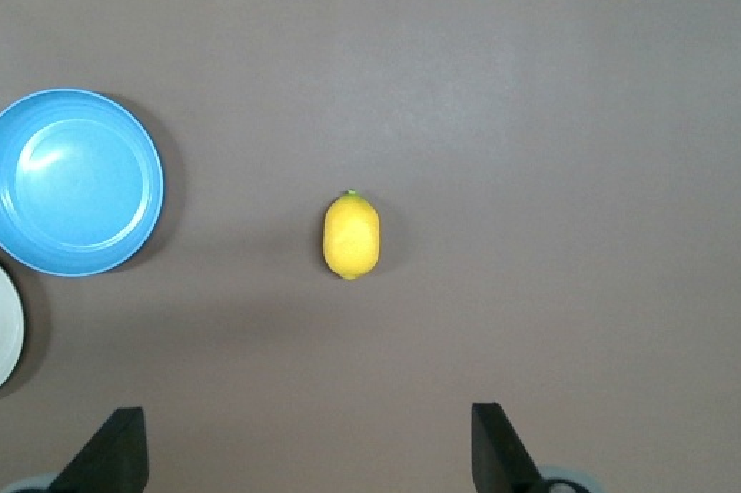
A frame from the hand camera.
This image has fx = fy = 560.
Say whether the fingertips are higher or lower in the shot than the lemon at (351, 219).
Lower
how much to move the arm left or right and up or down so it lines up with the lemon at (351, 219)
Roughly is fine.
Right by 2 centimetres / up by 1 centimetre
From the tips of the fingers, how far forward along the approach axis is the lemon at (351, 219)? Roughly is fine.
40 centimetres
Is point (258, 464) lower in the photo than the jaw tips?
Yes
